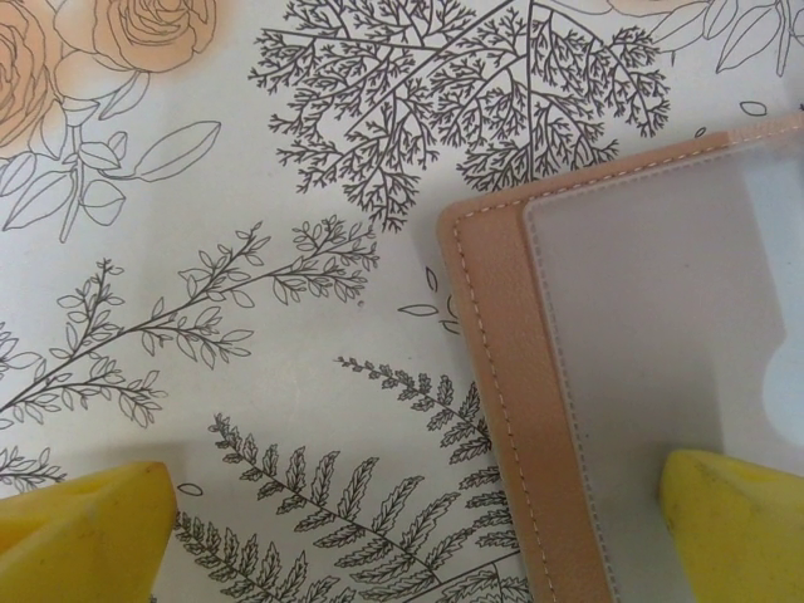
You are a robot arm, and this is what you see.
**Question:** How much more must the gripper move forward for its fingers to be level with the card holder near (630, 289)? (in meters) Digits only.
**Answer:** 0.022

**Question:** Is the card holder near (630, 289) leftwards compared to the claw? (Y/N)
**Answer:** N

